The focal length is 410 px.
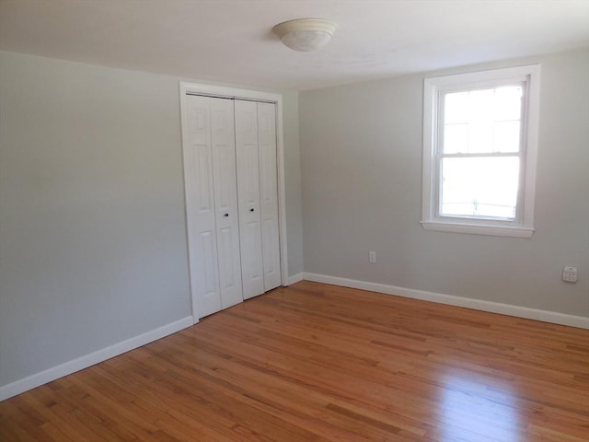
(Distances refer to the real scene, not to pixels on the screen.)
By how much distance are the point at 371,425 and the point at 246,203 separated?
8.72 ft

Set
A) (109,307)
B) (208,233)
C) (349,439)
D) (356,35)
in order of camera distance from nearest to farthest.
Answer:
1. (349,439)
2. (356,35)
3. (109,307)
4. (208,233)

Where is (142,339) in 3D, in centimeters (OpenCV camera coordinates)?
(-129, 100, 351)

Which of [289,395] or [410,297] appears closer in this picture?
[289,395]

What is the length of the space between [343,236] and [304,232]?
1.83ft

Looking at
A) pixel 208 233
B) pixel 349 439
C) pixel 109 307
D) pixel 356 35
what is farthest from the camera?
pixel 208 233

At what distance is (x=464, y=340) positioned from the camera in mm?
3367

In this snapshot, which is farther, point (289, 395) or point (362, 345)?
point (362, 345)

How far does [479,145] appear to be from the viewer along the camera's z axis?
3865 mm

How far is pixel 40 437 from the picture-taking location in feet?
7.75

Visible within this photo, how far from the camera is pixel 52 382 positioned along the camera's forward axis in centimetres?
294

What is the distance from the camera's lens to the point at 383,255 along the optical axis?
4.54m

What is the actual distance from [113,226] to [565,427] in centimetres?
326

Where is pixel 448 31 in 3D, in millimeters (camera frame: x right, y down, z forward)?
(994, -1220, 2674)

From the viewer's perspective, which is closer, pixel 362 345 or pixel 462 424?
pixel 462 424

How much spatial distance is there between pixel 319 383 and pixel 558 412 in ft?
4.66

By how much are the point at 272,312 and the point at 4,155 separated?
8.51 feet

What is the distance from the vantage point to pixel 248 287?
14.9ft

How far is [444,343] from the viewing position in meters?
3.33

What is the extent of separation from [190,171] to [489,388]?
292cm

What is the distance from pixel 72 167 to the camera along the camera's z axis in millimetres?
3014

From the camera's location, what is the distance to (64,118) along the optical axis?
296 centimetres

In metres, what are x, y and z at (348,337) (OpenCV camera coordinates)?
(0.46, 0.99, 3.51)
